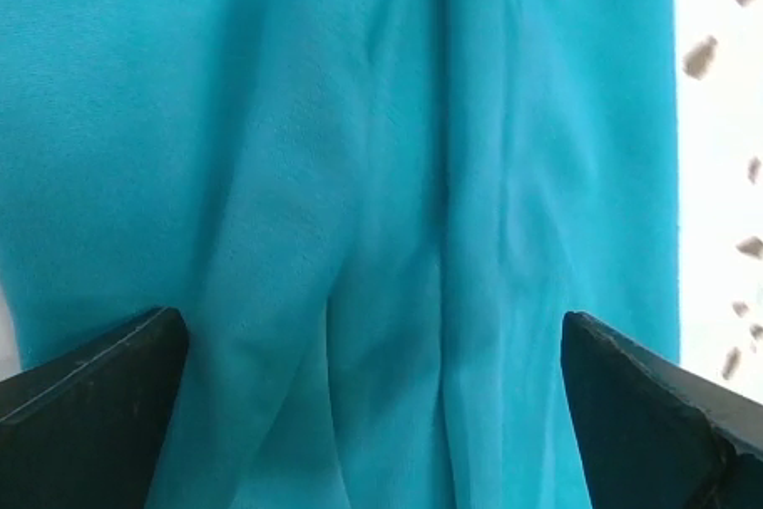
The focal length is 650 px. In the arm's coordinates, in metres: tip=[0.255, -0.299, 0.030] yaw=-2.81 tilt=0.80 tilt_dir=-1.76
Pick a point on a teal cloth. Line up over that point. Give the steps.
Teal cloth: pixel (307, 79)
Spot straight below the gripper: (338, 304)
Offset right in the picture ≈ -0.009 m
Offset up in the picture ≈ 0.055 m
Picture right, in the arm's axes = (cos(yaw), sin(yaw)) = (cos(-2.81), sin(-2.81)) = (-0.946, -0.326)
Picture up, in the arm's axes = (-sin(yaw), cos(yaw)) = (0.326, -0.946)
Move = offset right × picture right + offset up × picture up = -0.009 × (-0.946, -0.326) + 0.055 × (0.326, -0.946) = (0.026, -0.049) m
New position = tip + move = (0.255, -0.299) + (0.026, -0.049) = (0.281, -0.348) m
Distance to move = √(0.026² + (-0.049)²) = 0.055 m
Already lined up (within 0.02 m)? 0.055 ≥ 0.02, so no
